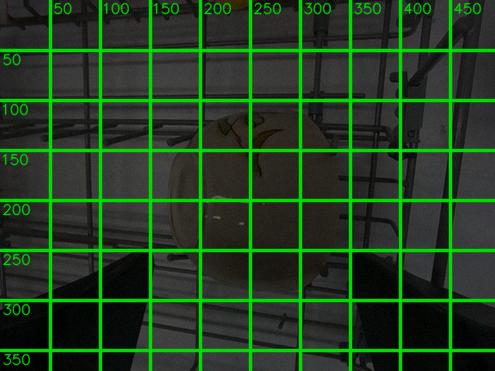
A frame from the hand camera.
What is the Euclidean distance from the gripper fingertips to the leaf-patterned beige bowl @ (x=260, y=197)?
Roughly 3.4 cm
